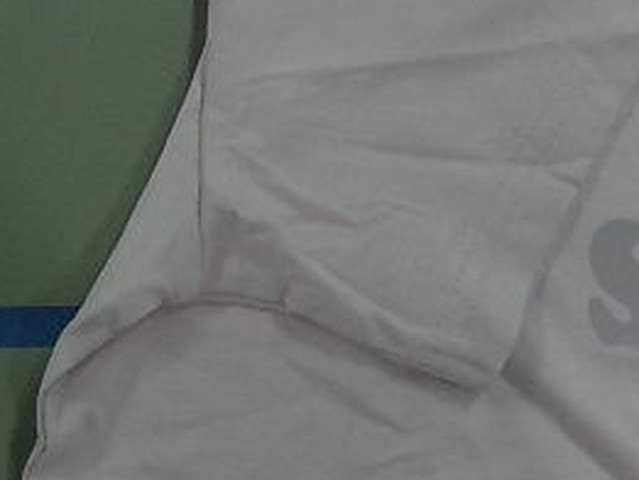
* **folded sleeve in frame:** Yes.
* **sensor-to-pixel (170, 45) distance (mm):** 305
